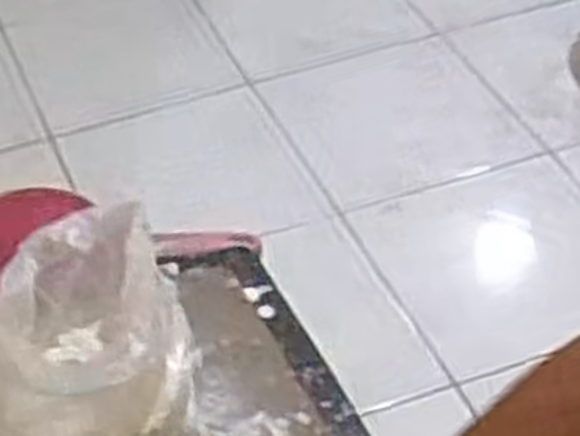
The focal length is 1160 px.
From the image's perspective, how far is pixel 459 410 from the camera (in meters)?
1.260

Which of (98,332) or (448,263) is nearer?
(98,332)

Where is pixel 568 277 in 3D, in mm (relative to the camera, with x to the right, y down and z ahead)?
(349, 78, 1529)

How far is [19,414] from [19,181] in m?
0.888

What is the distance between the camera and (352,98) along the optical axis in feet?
5.283

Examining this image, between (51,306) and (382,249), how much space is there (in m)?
0.721

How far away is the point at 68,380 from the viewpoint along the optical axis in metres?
0.639

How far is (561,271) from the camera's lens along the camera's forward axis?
4.998 ft

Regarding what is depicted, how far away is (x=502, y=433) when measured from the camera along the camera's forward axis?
376 mm

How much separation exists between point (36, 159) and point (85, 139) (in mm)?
74

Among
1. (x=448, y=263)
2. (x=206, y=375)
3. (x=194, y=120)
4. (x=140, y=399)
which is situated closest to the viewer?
(x=140, y=399)

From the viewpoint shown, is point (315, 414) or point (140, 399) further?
point (315, 414)

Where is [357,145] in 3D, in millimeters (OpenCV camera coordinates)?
(88, -96, 1598)

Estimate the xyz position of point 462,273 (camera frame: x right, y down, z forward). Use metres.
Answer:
(0.209, 0.069, 1.459)

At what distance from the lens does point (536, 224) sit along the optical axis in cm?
151.1

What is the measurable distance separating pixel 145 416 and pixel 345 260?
29.29 inches

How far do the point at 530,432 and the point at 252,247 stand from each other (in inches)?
23.10

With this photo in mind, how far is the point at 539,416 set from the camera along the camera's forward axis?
374 mm

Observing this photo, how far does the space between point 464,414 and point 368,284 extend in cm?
23.2

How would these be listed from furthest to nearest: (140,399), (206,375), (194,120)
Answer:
1. (194,120)
2. (206,375)
3. (140,399)

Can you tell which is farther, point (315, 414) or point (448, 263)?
point (448, 263)

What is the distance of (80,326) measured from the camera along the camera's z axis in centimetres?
77.4

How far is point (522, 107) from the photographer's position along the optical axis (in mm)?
1581
